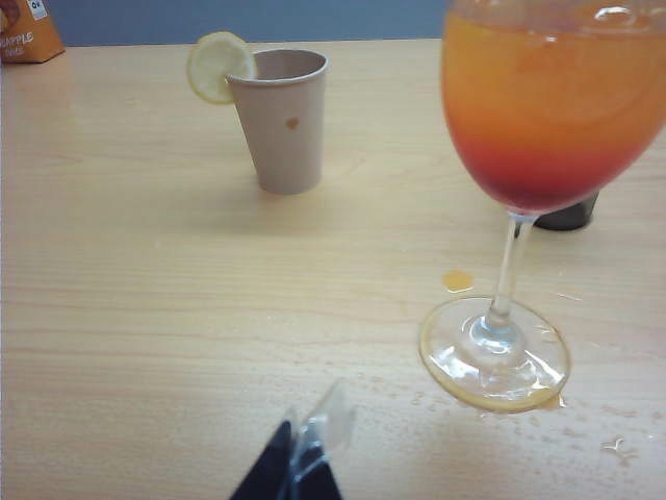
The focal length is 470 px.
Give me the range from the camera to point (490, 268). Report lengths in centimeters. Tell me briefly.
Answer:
Somewhere near 30 cm.
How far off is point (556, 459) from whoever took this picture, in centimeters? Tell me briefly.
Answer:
Depth: 20 cm.
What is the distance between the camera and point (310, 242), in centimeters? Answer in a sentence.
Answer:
It's about 33 cm away.
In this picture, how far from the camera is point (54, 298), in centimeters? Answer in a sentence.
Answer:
That's 30 cm.
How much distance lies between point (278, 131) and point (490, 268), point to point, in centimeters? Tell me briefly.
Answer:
18 cm
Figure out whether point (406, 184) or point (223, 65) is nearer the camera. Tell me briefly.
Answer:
Looks like point (223, 65).
